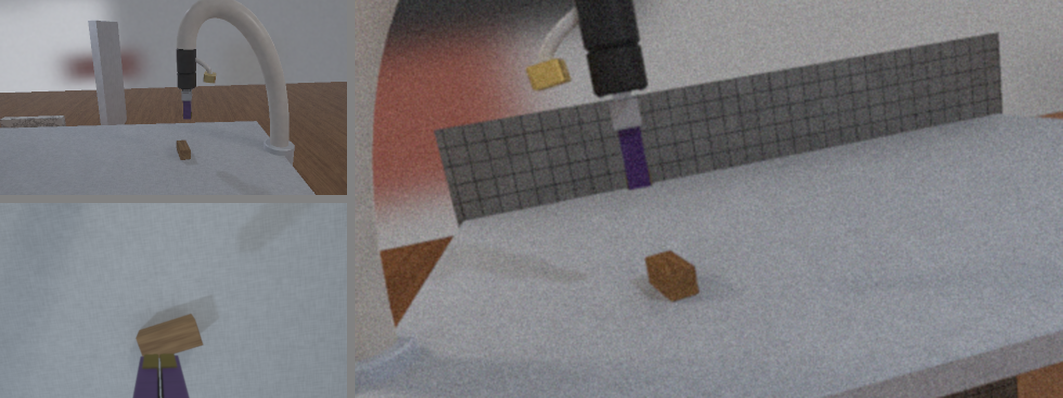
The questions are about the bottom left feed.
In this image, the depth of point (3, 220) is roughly 20.6 centimetres.
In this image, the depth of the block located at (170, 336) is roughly 20.9 centimetres.
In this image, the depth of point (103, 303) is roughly 23.1 centimetres.
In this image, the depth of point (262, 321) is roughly 24.8 centimetres.
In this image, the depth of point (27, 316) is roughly 22.8 centimetres.
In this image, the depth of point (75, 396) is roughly 25.1 centimetres.
